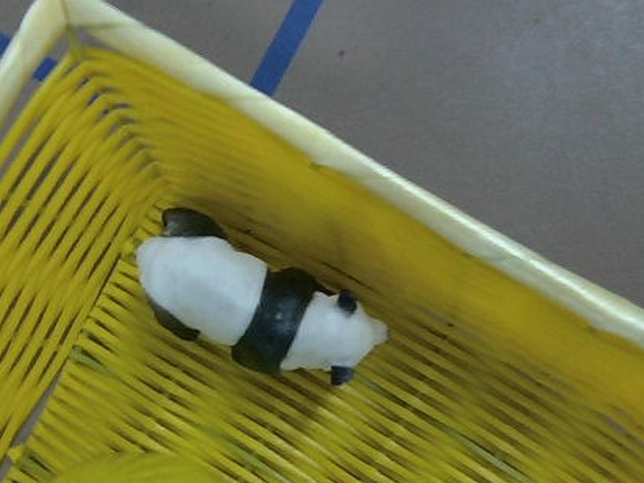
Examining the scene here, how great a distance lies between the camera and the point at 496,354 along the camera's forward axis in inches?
9.69

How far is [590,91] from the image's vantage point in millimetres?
267

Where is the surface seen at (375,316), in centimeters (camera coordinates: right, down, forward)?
(1.9, 2.7, 25.3)

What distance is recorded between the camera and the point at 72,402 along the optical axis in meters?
0.26

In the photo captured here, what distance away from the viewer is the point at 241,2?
280mm

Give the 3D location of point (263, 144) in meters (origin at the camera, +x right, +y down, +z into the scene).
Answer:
(-0.017, -0.028, 0.213)

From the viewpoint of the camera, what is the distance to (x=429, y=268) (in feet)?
0.71

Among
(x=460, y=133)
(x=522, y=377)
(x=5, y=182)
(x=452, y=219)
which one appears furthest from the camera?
(x=460, y=133)

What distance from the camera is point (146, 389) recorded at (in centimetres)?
25.5

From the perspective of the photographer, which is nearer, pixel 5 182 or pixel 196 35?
pixel 5 182

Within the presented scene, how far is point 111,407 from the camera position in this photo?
0.26 metres

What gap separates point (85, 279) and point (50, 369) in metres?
0.04

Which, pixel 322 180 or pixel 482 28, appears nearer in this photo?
pixel 322 180

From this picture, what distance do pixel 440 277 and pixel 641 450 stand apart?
93mm

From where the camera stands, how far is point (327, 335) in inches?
8.53

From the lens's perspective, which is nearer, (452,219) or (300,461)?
(452,219)

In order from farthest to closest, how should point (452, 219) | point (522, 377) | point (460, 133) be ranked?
point (460, 133)
point (522, 377)
point (452, 219)

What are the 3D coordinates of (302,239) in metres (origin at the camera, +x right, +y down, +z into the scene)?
(-0.007, 0.000, 0.250)

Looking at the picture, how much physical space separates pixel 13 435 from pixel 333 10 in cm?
19.5

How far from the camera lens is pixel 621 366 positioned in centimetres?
20.1

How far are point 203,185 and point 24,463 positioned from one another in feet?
0.39

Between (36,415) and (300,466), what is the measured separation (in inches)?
3.88

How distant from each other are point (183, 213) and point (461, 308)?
9.7 centimetres
